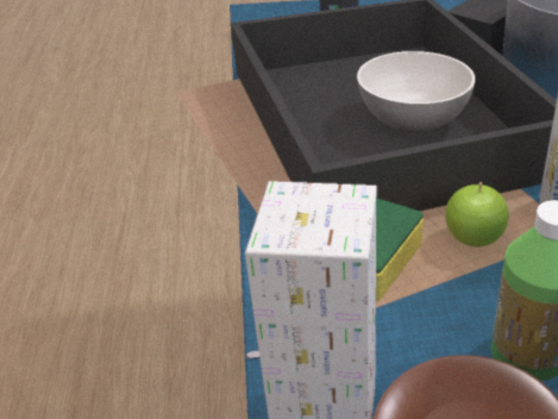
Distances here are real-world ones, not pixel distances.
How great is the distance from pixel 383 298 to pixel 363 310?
0.230 metres

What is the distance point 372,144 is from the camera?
0.848 m

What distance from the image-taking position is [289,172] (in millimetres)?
794

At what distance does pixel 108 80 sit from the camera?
8.824 feet

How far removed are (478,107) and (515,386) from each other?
477 mm

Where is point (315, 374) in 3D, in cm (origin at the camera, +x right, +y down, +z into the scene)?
(2.4, 10.7, 45.2)

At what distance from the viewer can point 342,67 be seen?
3.372 ft

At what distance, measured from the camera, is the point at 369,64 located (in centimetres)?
89.3

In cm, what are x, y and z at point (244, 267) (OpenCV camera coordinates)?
(-3.3, 5.6, 68.8)

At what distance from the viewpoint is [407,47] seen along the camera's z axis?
3.499 feet

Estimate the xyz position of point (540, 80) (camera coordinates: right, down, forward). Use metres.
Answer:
(0.353, -0.176, 0.919)

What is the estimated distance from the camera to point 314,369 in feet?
1.475

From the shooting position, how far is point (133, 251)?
1860 mm

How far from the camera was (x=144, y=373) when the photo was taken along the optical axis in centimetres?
152.3
